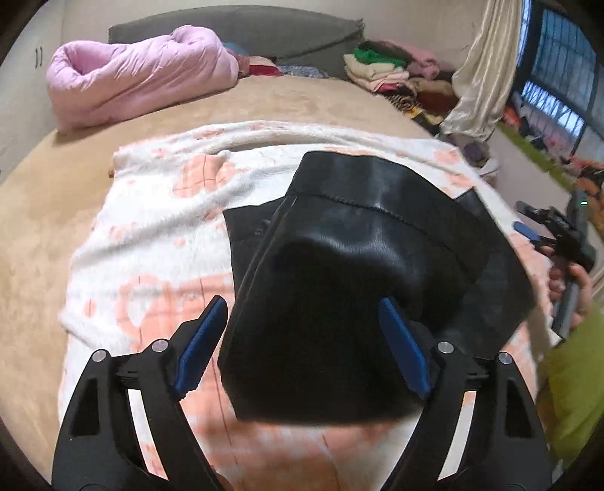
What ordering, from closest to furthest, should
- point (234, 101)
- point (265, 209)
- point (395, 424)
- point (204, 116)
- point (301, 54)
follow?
point (395, 424), point (265, 209), point (204, 116), point (234, 101), point (301, 54)

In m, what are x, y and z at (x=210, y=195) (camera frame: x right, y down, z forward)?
(-0.127, -0.061, 0.300)

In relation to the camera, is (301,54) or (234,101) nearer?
(234,101)

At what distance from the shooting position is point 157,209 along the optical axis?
0.28m

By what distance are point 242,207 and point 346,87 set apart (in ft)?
4.68

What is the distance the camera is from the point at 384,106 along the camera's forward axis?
3.414 feet

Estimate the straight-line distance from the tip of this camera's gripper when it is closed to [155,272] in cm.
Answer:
18.4

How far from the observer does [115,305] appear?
18.1 centimetres

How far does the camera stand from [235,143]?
1.361 ft

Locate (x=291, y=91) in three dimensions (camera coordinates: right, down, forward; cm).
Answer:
(-5.0, -68.9, 92.4)

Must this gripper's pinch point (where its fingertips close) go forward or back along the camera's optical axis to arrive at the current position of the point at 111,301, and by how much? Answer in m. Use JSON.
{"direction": "forward", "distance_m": 0.051}

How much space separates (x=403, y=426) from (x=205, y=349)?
0.616ft

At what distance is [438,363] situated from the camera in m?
0.06

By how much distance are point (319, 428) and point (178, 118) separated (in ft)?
2.51

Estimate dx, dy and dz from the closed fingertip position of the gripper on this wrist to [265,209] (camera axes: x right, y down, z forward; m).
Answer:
(-0.042, -0.069, 0.130)

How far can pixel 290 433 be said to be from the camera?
13.8 centimetres

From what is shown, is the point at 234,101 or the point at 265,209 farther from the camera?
the point at 234,101

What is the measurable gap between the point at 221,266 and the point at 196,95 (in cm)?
81.0

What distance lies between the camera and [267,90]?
0.90 meters

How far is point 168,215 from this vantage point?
0.847 ft

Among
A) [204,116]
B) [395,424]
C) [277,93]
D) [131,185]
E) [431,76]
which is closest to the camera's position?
[395,424]

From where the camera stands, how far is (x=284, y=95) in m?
0.85

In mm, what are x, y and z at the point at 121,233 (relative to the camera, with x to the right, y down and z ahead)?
(-232, -8, 233)

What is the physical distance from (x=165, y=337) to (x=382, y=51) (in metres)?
1.90

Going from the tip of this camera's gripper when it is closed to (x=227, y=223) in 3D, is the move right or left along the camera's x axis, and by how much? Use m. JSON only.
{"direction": "left", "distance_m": 0.085}

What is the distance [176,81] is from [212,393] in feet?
2.92

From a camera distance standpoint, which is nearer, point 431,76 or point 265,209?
point 265,209
